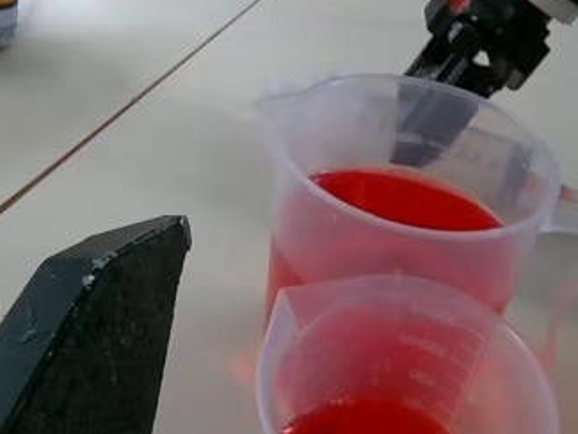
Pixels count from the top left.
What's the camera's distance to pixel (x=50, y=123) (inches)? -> It's roughly 15.4 inches from the lens.
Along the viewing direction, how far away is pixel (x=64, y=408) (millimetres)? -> About 67 millimetres.
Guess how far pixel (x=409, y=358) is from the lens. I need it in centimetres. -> About 21.5 centimetres.
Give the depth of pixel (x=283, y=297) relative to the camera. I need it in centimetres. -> Close to 21.0 centimetres.
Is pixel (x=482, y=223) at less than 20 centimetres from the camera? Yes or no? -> No
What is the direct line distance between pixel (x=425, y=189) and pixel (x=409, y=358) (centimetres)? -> It comes to 7.3 centimetres.
